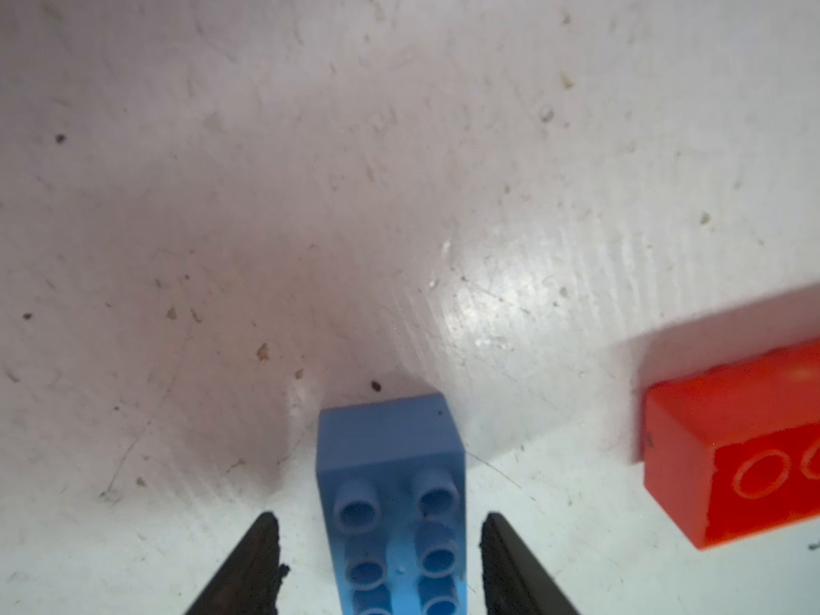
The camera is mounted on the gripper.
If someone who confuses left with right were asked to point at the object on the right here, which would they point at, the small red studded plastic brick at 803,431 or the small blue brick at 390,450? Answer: The small blue brick.
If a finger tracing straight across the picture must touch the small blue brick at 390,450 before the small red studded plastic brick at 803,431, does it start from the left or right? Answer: Left.
